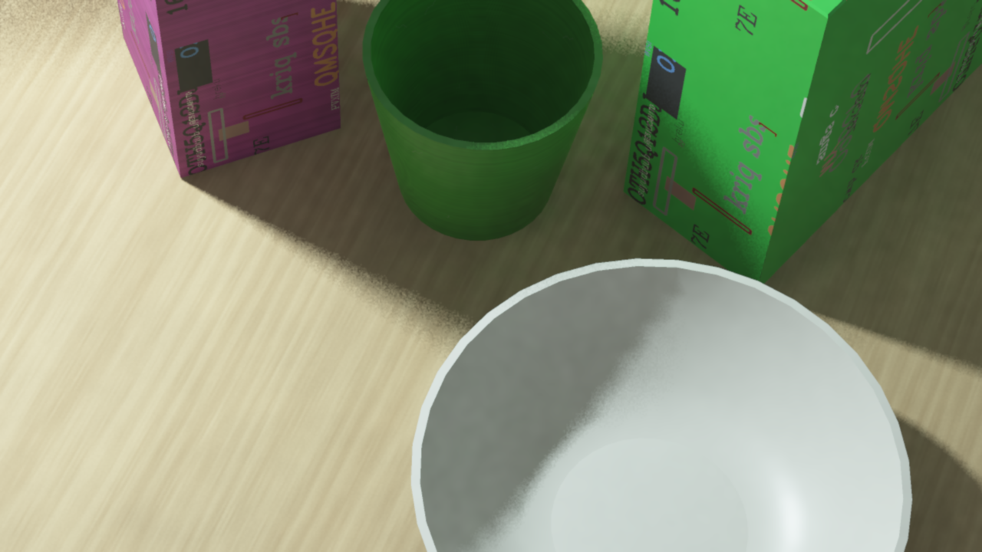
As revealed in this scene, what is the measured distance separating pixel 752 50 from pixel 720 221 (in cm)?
10.4

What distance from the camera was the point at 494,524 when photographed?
0.807 meters

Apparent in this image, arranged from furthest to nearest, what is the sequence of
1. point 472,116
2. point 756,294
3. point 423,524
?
point 472,116 > point 756,294 > point 423,524

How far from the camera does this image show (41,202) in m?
0.882

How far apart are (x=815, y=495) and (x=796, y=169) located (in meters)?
0.114

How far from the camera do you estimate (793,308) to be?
0.815m

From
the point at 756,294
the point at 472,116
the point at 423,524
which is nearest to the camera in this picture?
the point at 423,524

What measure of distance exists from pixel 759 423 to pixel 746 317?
0.039 meters

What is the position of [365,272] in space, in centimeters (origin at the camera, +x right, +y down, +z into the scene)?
(-4.7, -0.1, 87.1)

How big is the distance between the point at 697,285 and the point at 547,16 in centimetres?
11.6

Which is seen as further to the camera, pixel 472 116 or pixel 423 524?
pixel 472 116

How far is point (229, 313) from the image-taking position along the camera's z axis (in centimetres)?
86.0

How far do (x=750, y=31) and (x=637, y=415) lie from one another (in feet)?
0.506

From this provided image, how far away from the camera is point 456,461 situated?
803 millimetres

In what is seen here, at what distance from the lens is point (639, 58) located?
92.7cm

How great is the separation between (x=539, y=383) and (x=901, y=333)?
0.465 ft

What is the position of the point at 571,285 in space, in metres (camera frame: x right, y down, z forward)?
(0.029, 0.003, 0.820)

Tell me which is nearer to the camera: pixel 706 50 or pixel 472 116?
pixel 706 50

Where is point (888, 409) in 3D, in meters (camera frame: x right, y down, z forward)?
(0.136, 0.046, 0.796)

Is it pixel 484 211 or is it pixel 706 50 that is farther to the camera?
pixel 484 211

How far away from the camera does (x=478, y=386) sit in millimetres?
813

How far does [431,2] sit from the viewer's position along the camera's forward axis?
856 millimetres

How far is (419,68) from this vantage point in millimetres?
876
